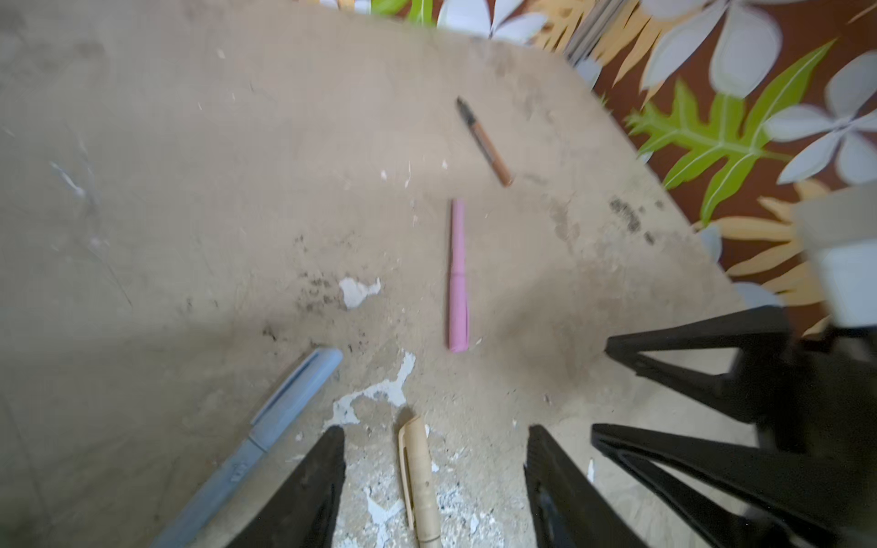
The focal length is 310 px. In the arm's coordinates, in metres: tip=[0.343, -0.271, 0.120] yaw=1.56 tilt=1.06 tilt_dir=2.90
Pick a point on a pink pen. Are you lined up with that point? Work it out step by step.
Pink pen: at (458, 309)
Spot straight below the gripper: (362, 460)
Error right in the picture ≈ 0.058 m
Error up in the picture ≈ 0.094 m
Picture right, in the arm's axes = (cos(yaw), sin(yaw)) = (cos(1.56), sin(1.56)) = (0.011, 1.000)
Picture up, in the arm's axes = (-sin(yaw), cos(yaw)) = (-1.000, 0.011)
Move = error right × picture right + error up × picture up = 0.058 × (0.011, 1.000) + 0.094 × (-1.000, 0.011) = (-0.093, 0.059) m
New position = tip + move = (0.343, -0.271) + (-0.093, 0.059) = (0.250, -0.212) m
Length of the move = √((-0.093)² + 0.059²) = 0.110 m
Lined up (within 0.02 m)? 0.110 ≥ 0.02, so no
